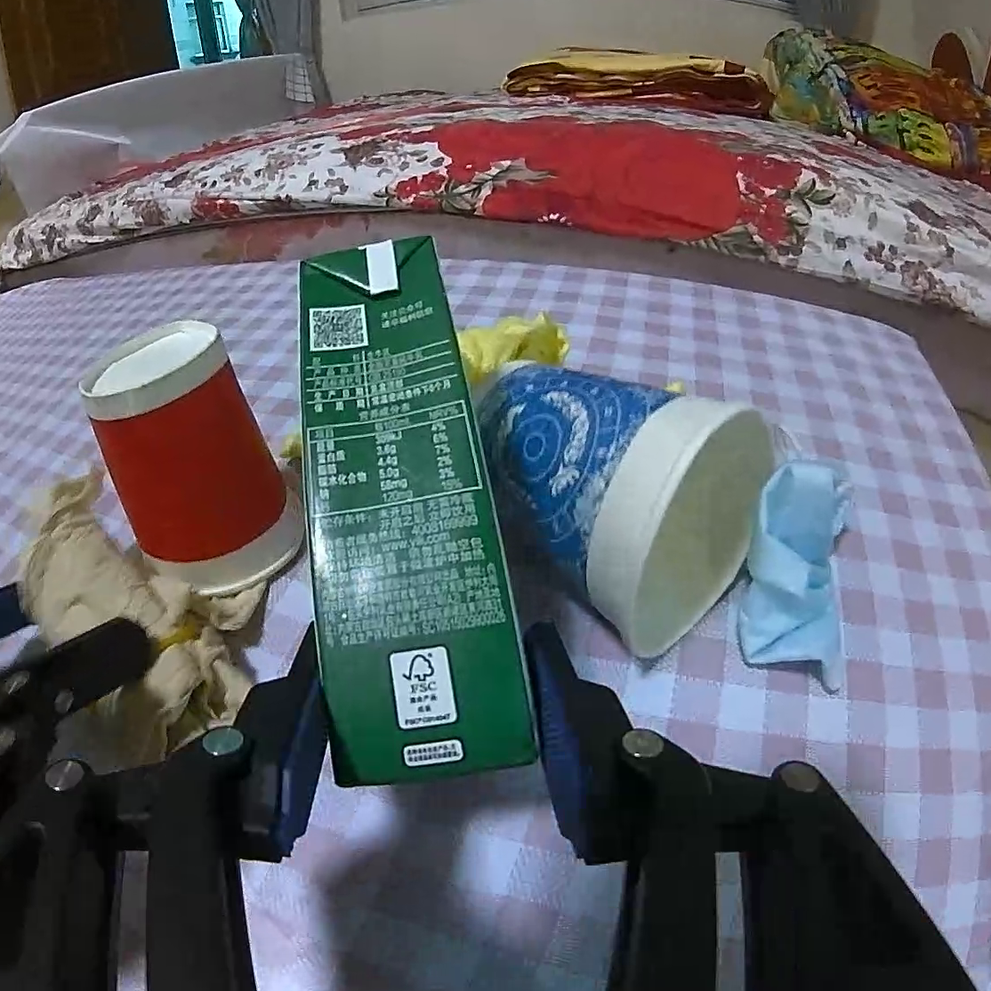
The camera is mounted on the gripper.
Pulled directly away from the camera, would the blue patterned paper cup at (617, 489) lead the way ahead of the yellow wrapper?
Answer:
no
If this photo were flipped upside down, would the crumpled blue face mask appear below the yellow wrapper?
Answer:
no
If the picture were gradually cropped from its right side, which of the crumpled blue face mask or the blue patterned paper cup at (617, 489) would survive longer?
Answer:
the blue patterned paper cup
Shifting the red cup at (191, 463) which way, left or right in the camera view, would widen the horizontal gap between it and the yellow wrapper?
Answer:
left
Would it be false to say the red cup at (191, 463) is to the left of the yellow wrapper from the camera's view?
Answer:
no
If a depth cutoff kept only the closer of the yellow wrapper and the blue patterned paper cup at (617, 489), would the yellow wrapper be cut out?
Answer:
yes
